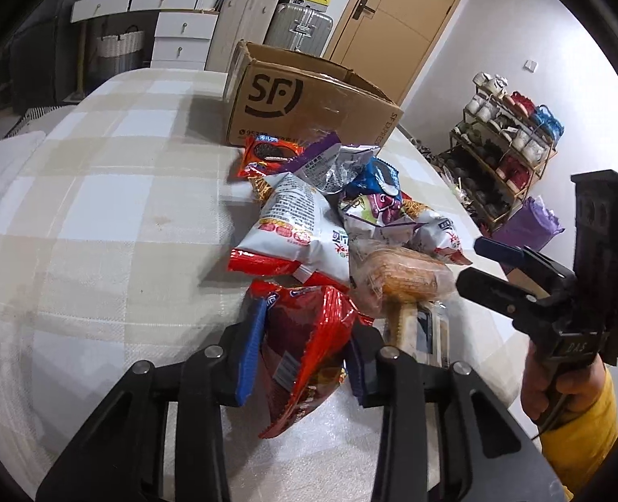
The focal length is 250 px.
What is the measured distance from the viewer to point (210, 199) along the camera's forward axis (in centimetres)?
19.4

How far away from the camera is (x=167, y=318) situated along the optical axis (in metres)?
0.127

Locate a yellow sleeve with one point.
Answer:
(582, 423)

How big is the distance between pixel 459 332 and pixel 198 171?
0.303 metres

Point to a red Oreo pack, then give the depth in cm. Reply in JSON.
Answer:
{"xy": [269, 154], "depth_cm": 21.8}

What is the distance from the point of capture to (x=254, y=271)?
0.138m

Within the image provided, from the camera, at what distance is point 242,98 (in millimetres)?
197

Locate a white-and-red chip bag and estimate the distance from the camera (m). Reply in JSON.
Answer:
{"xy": [297, 234], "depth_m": 0.140}

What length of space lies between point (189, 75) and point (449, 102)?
2.269 m

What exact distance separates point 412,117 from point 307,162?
2564mm

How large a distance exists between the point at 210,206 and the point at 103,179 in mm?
112

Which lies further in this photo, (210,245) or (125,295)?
(210,245)

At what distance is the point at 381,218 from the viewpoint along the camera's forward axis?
18.4 cm

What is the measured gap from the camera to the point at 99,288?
0.375ft

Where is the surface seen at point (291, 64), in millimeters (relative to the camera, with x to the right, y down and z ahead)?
(-24, -278, 291)

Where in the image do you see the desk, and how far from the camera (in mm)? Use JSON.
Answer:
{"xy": [108, 214], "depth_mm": 144}

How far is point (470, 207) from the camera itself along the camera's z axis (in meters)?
1.011

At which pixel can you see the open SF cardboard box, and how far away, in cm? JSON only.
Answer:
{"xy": [305, 102], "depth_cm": 21.9}

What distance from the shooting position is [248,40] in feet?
3.183

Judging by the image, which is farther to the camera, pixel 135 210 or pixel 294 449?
pixel 135 210

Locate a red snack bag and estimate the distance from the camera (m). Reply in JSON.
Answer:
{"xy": [305, 339], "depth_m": 0.090}

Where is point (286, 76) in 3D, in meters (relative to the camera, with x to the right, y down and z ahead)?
(-0.020, -0.164, 0.190)
